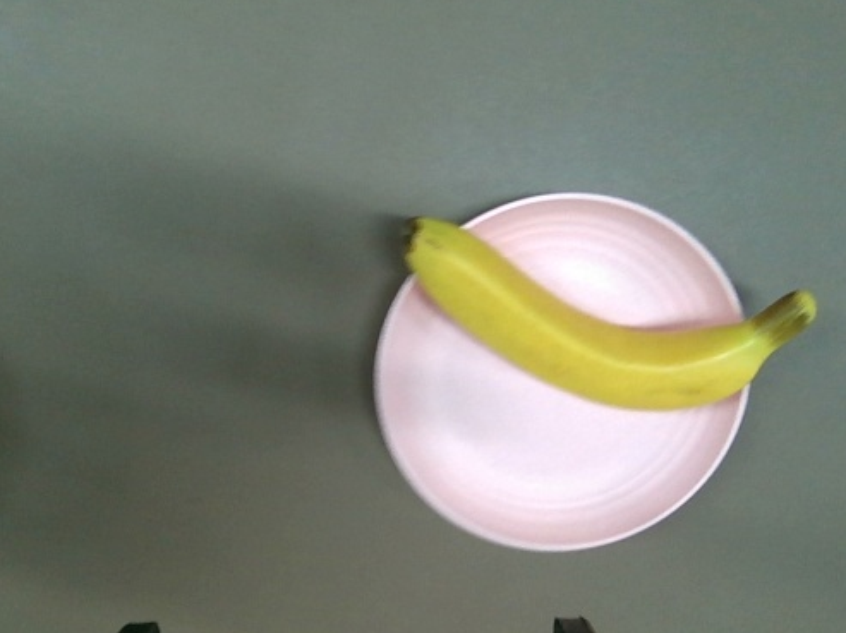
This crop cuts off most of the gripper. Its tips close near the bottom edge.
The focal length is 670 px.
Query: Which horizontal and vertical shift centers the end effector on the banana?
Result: Shift 12 cm right and 5 cm up.
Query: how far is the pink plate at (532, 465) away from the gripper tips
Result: The gap is 23 cm.
